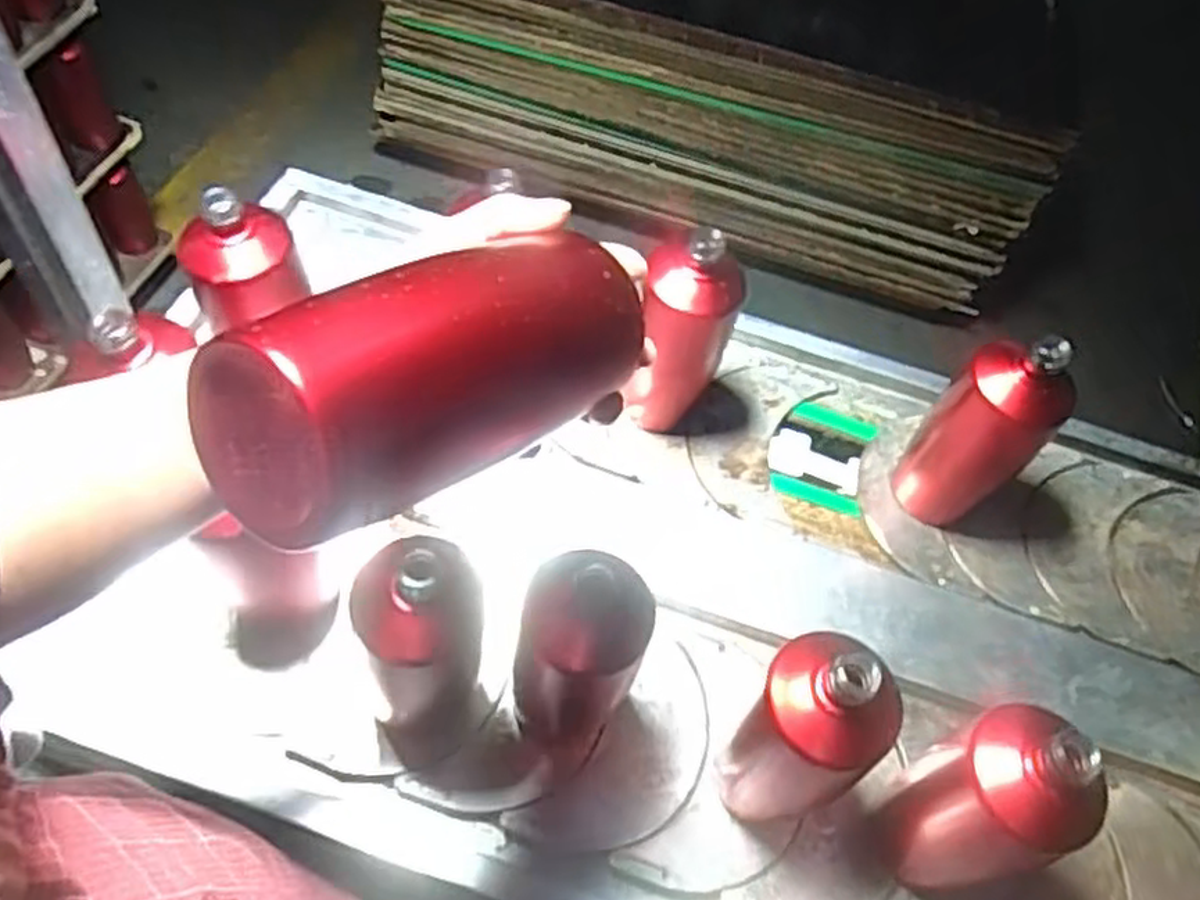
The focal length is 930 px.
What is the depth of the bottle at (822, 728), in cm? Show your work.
Endpoints: (808, 632), (808, 812)
Actual size ≈ 11.3 cm
Size in pixels = 812 - 632 = 180 px
Distance from the camera = focal length × actual size / size in pixels = 930 × 11.3 / 180 = 58.4 cm
